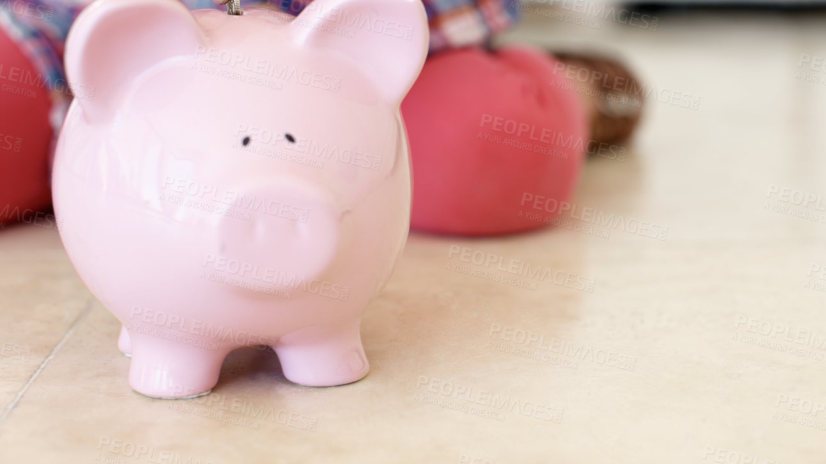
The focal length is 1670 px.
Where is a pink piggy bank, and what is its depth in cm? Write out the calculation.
Location: (239, 175)
Edges: (180, 395), (283, 15)
Size in the image = sqrt((283 - 180)^2 + (395 - 15)^2) = 394 px
Real size ≈ 16.0 cm
Distance = focal length * real size / size in the image = 1670 * 16.0 / 394 = 67.8 cm
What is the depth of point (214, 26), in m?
0.70
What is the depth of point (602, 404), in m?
0.72
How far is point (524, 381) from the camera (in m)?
0.74
